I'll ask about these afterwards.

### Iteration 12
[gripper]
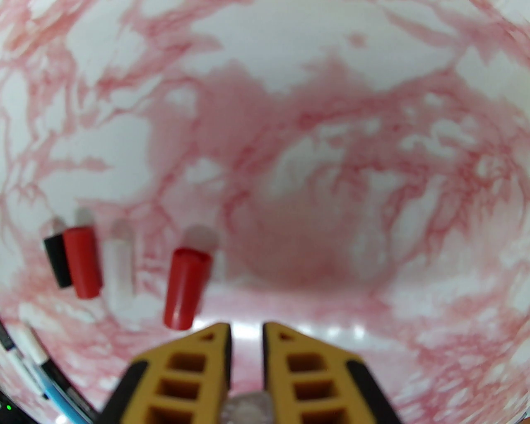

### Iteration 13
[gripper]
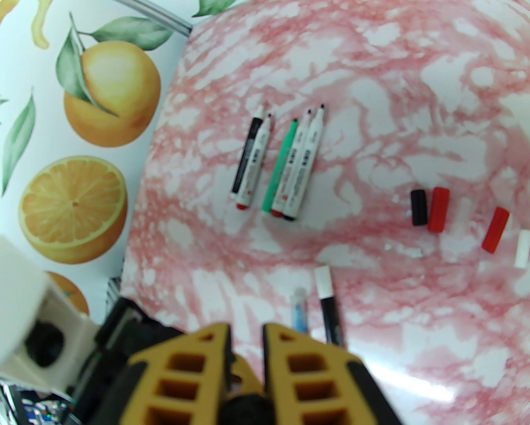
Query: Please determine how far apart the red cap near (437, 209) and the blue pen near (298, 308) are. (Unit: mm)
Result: 170 mm
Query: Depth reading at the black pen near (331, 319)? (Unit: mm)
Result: 239 mm
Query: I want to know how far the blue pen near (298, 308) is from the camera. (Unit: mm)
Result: 270 mm
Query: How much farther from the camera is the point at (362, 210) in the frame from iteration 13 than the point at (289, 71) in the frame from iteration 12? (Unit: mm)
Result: 144 mm
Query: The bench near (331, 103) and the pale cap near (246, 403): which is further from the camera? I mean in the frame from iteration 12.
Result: the bench
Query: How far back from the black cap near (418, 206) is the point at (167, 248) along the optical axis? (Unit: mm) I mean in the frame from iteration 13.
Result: 266 mm
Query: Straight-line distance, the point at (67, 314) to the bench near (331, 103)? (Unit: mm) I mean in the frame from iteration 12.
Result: 199 mm
